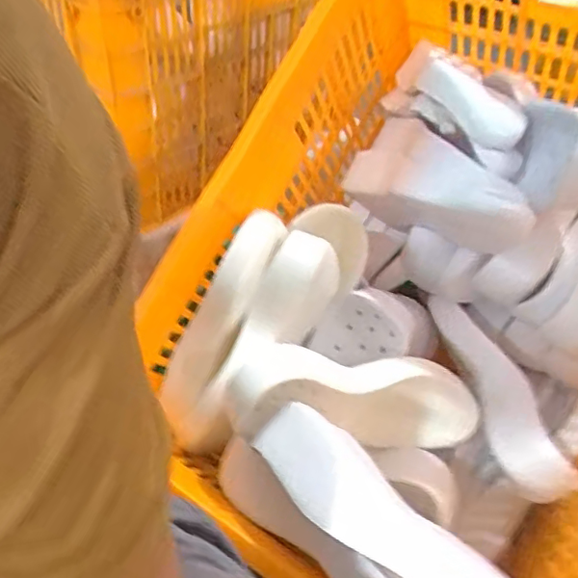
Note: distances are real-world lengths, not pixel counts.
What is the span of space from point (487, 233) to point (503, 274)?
53 mm

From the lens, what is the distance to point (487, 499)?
0.720 metres

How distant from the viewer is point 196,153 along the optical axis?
923mm

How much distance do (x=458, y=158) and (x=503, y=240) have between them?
11.3cm

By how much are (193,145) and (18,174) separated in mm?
781

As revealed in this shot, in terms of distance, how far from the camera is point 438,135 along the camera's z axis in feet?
2.091

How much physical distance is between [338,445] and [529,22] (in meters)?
0.565

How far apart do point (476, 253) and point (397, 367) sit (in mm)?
187

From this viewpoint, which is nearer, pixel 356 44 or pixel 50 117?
pixel 50 117

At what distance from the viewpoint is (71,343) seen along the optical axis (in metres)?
0.203

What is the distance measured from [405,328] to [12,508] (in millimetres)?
486

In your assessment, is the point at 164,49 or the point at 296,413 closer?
the point at 296,413

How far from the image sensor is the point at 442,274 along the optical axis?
733 millimetres

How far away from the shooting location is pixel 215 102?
3.117 feet

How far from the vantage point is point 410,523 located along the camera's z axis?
432 millimetres

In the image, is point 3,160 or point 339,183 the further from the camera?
point 339,183

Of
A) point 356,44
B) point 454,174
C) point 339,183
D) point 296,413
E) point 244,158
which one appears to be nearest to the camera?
point 296,413

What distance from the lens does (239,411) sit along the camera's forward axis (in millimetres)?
544

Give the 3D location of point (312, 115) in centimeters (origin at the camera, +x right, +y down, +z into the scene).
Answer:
(2.9, -21.1, 67.9)

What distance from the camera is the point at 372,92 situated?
0.775 m

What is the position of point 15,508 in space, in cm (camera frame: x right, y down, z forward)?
(-10.3, 8.3, 21.2)

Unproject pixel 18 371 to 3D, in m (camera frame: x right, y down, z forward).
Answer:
(-0.094, 0.029, 0.194)

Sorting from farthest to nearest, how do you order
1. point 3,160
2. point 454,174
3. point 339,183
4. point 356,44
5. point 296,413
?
1. point 339,183
2. point 356,44
3. point 454,174
4. point 296,413
5. point 3,160
